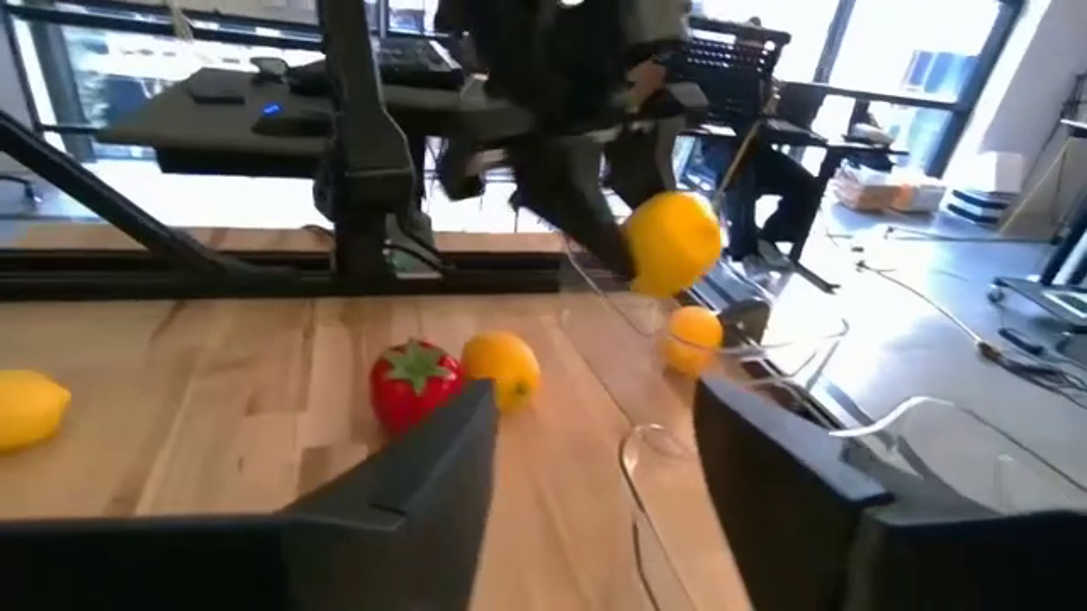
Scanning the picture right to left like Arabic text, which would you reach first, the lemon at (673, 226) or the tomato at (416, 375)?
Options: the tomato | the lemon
the lemon
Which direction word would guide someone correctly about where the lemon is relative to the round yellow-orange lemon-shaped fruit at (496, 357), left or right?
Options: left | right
right
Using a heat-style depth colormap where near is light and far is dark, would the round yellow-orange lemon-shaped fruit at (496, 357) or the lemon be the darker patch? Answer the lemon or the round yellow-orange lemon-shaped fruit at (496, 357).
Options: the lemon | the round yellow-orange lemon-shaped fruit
the round yellow-orange lemon-shaped fruit
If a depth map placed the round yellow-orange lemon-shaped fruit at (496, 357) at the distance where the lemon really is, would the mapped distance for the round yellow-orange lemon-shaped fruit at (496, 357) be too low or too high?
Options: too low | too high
too low
